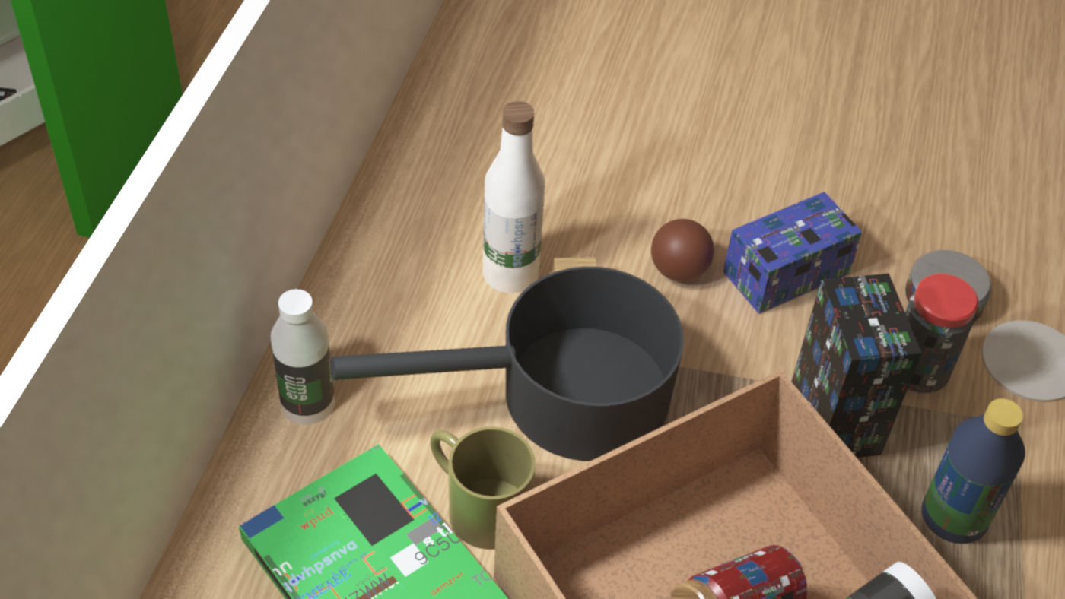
Q1. Give me the direct distance from the jar at (939, 328) to the bottle at (513, 205). Measure in m. Tell me briefly.
A1. Estimated: 0.43 m.

Q2. Give me the direct distance from the pot at (571, 357) to pixel (532, 293). Measure in m. Tell me briefly.
A2. Estimated: 0.09 m.

Q3. Give me the direct distance from pixel (888, 513) to pixel (961, 354). Measure in m. Tell me briefly.
A3. Estimated: 0.32 m.

Q4. Give me the direct distance from pixel (781, 584) to pixel (1058, 507). Measure in m. Tell me briefly.
A4. Estimated: 0.34 m.

Q5. Give me the direct distance from pixel (767, 458) to pixel (858, 260). Measure in m. Tell me briefly.
A5. Estimated: 0.29 m.

